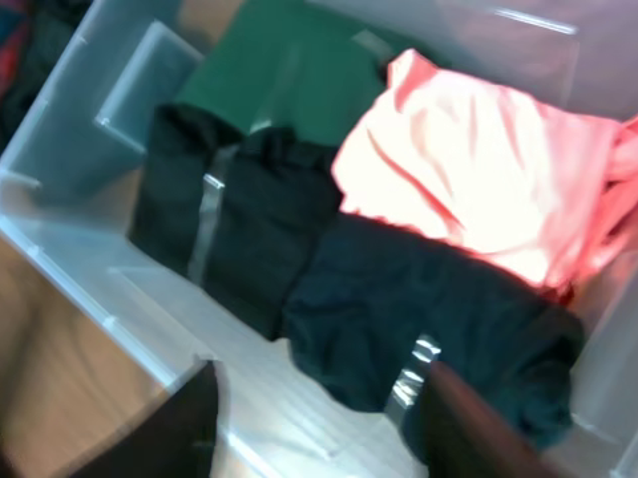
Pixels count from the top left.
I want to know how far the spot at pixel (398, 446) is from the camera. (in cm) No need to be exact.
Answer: 30 centimeters
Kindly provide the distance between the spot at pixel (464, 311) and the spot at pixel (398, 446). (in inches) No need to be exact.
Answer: 5 inches
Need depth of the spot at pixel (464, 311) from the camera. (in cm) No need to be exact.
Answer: 24 centimeters
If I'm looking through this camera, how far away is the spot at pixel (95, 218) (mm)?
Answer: 348 millimeters
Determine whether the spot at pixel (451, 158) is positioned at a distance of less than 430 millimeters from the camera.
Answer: yes
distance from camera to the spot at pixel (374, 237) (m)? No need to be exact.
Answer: 0.28 meters
